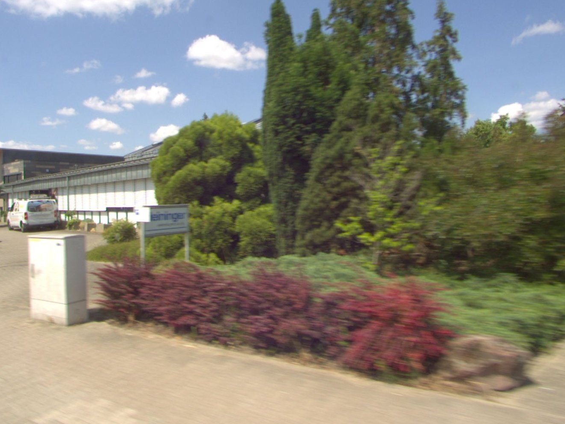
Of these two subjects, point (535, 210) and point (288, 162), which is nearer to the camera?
point (535, 210)

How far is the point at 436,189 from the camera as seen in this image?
7156 millimetres

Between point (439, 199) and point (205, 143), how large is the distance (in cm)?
564

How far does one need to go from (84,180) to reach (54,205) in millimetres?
3003

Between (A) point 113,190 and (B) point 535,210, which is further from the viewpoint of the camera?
(A) point 113,190

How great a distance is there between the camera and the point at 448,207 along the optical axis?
6.45m

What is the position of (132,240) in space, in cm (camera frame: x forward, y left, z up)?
(1214, 447, -82)

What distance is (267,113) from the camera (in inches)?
311

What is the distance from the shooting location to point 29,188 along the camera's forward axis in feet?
102

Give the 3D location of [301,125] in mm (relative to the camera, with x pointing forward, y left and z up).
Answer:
(9212, -404, 1806)

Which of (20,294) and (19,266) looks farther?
(19,266)

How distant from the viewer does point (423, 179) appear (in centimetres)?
672

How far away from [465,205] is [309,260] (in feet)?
8.19

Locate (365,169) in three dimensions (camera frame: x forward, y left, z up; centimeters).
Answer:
(688, -132, 65)

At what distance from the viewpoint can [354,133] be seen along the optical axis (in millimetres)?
7093

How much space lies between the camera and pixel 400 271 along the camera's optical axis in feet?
22.7

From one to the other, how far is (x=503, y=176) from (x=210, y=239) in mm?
5694

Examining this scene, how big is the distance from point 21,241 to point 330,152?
55.7ft

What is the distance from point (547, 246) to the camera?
599cm

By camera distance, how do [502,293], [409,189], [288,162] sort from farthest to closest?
[288,162]
[409,189]
[502,293]

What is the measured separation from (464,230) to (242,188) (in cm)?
523

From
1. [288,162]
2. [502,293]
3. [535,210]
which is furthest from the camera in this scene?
[288,162]

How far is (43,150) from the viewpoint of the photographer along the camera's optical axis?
55.9 m
